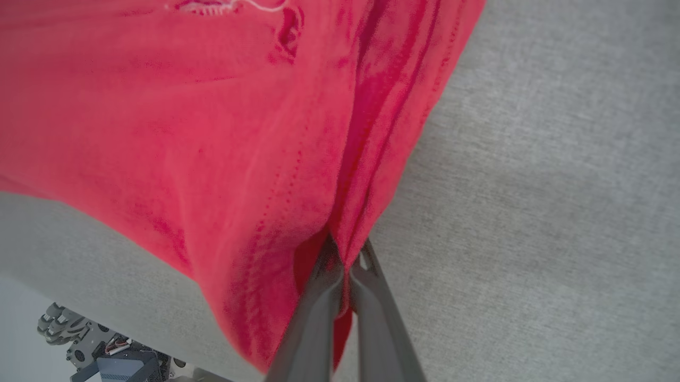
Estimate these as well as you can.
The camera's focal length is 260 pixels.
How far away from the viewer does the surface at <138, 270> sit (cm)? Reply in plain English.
Seen from the camera, the surface at <138, 270> lies at a depth of 15.7 cm.
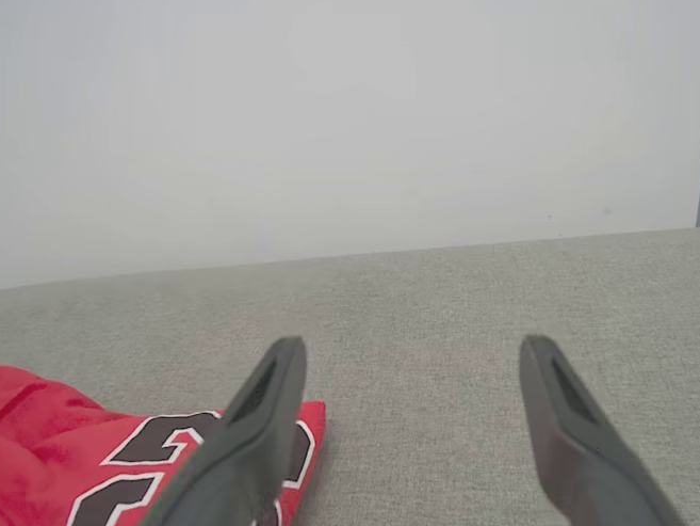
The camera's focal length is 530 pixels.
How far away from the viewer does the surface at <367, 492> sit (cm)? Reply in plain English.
Seen from the camera, the surface at <367, 492> lies at a depth of 24.6 cm.
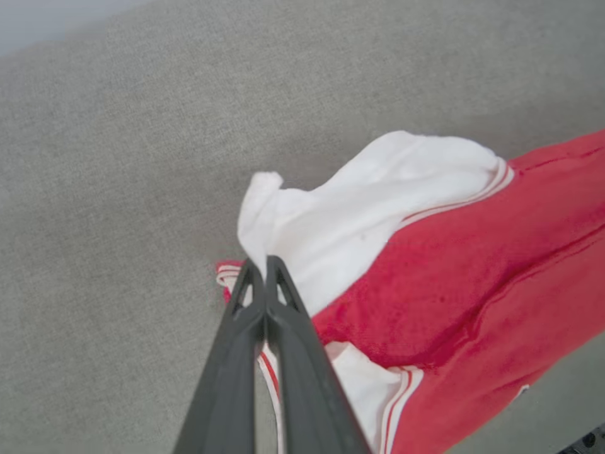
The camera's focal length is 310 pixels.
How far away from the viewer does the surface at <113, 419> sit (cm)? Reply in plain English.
Seen from the camera, the surface at <113, 419> lies at a depth of 22.6 cm.
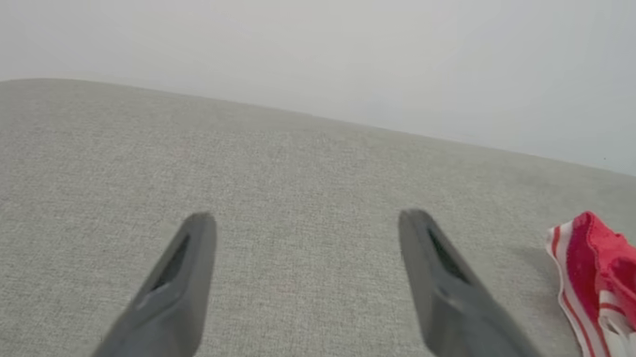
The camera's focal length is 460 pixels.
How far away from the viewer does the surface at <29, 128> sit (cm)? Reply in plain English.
Seen from the camera, the surface at <29, 128> lies at a depth of 38.5 cm.
